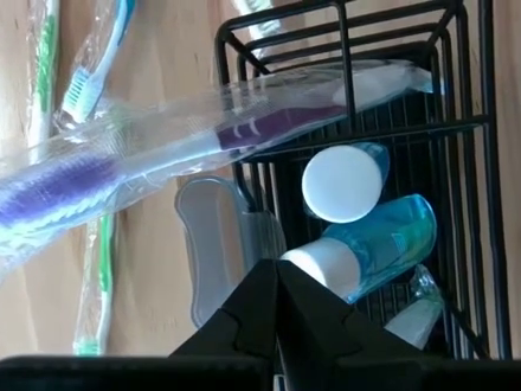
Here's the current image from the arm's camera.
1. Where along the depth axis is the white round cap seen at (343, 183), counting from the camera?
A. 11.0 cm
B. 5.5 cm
A.
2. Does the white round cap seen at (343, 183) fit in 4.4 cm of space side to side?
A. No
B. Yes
B.
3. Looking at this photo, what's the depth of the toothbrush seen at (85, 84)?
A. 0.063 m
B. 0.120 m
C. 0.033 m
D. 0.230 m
D.
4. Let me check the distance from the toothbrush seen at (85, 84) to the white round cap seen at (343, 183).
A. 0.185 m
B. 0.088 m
A.
